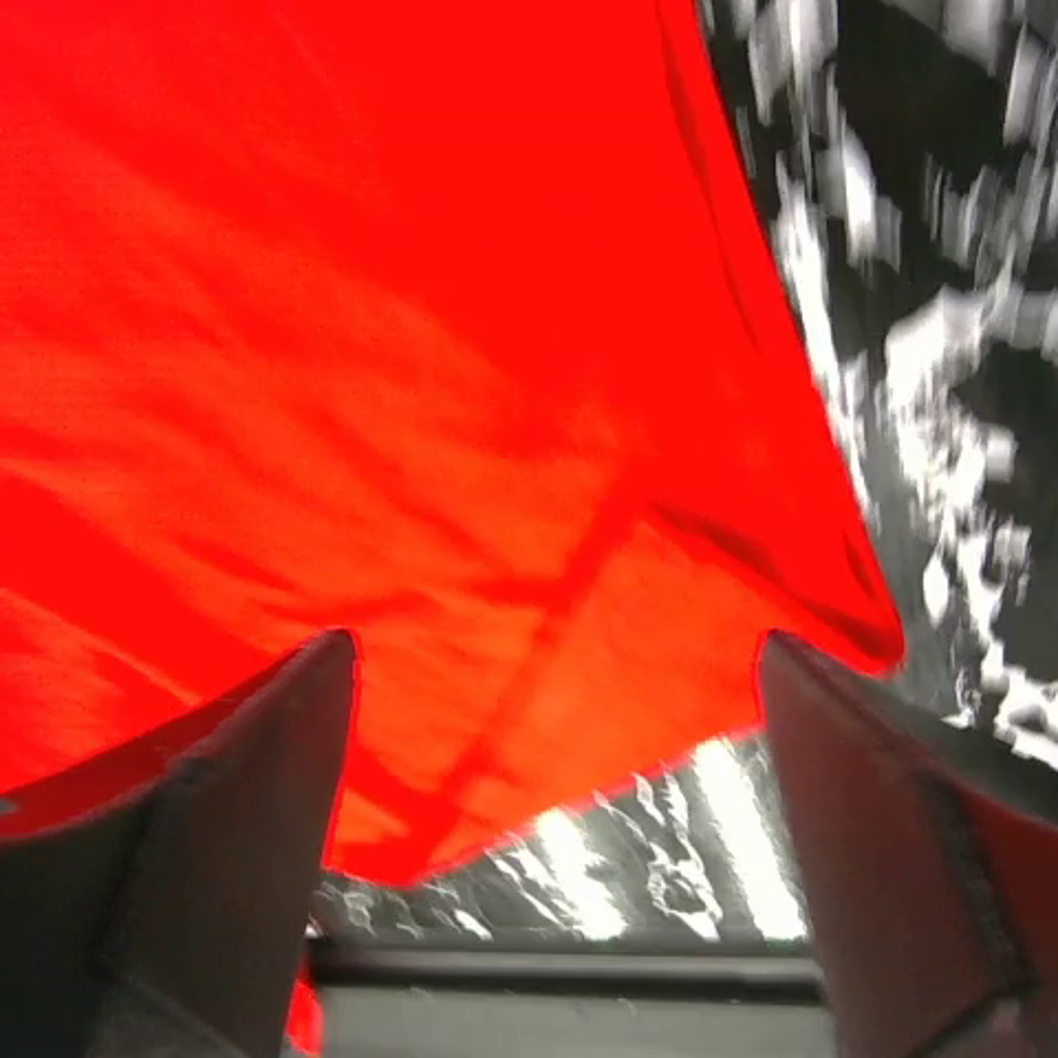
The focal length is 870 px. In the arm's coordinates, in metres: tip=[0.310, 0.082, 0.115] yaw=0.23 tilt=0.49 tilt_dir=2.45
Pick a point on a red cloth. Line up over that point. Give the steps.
Red cloth: pixel (278, 320)
Where the gripper would land: (673, 445)
Offset right in the picture ≈ -0.117 m
Offset up in the picture ≈ 0.028 m
Picture right, in the arm's axes = (cos(yaw), sin(yaw)) = (cos(0.23), sin(0.23)) = (0.974, 0.228)
Picture up, in the arm's axes = (-sin(yaw), cos(yaw)) = (-0.228, 0.974)
Move = offset right × picture right + offset up × picture up = -0.117 × (0.974, 0.228) + 0.028 × (-0.228, 0.974) = (-0.120, 0.001) m
Goal = tip + move = (0.310, 0.082) + (-0.120, 0.001) = (0.190, 0.083) m
Length of the move = √((-0.120)² + 0.001²) = 0.120 m
Lined up before the move (within 0.02 m)? 0.120 ≥ 0.02, so no
